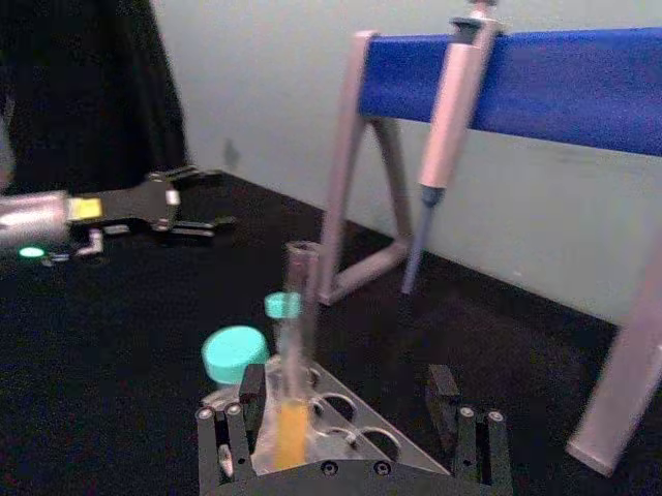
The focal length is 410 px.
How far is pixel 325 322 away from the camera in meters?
0.434

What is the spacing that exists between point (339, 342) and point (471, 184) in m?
0.237

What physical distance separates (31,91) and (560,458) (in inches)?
40.34

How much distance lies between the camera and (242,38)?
27.14 inches

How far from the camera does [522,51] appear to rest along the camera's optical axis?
0.908ft

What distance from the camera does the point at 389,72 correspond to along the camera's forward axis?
362 mm

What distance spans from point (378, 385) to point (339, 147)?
22.8cm

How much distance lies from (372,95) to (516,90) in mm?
135

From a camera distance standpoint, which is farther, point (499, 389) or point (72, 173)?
point (72, 173)

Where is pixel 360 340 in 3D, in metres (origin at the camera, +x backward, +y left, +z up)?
(-0.408, -0.032, -0.092)

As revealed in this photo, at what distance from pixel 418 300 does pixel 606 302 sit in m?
0.186

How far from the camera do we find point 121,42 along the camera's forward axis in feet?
2.875

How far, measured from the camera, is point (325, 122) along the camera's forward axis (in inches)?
24.39

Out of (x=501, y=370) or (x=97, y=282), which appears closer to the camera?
(x=501, y=370)

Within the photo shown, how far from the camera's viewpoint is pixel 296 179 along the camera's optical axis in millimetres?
733

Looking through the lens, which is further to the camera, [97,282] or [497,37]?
[97,282]

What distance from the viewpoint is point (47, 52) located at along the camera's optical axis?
2.640ft

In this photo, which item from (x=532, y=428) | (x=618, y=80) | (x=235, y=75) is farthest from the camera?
(x=235, y=75)

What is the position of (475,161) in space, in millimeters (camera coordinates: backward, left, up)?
(-457, -165, 98)

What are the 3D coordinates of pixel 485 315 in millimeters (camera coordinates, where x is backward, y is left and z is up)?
(-427, -165, -71)

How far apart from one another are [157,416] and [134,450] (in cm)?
3.1

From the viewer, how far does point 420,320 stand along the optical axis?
427 mm

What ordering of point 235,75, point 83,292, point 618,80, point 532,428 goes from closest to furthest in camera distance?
1. point 618,80
2. point 532,428
3. point 83,292
4. point 235,75
